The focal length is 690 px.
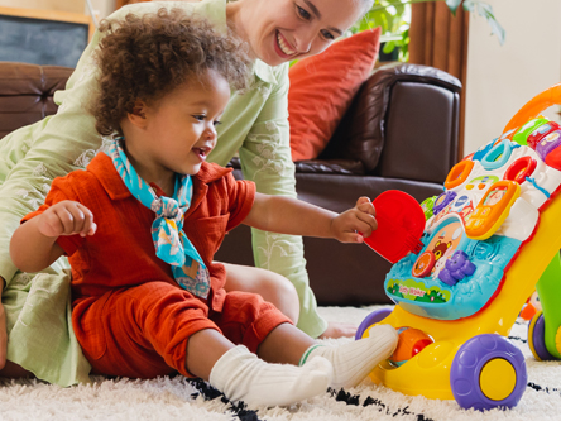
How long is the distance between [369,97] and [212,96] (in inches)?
45.9

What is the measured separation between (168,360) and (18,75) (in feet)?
6.16

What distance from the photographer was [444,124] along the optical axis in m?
2.06

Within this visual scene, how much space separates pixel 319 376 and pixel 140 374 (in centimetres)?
29

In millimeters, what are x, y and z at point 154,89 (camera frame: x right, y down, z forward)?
(-166, -161, 925)

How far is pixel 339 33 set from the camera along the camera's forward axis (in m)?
1.15

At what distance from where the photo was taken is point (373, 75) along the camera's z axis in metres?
2.06

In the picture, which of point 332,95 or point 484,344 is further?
point 332,95

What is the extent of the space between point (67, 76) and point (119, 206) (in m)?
1.67

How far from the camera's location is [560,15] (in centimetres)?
254

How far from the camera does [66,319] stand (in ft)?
3.13

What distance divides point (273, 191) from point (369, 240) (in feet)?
1.24

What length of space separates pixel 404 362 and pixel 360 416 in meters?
0.16

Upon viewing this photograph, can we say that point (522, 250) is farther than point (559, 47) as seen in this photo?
No

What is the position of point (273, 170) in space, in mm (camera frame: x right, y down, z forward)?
(-13, -79, 1343)

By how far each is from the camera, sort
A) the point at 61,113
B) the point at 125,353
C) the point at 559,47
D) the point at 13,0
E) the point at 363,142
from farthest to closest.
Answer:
1. the point at 13,0
2. the point at 559,47
3. the point at 363,142
4. the point at 61,113
5. the point at 125,353

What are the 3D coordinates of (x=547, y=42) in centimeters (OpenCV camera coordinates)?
(104, -66, 259)

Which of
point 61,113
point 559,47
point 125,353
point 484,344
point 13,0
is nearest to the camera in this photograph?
point 484,344

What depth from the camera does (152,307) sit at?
2.80 feet

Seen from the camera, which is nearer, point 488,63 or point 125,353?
point 125,353

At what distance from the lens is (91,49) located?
1.14 m

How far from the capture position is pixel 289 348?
3.08 ft

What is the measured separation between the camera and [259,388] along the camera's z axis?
30.6 inches
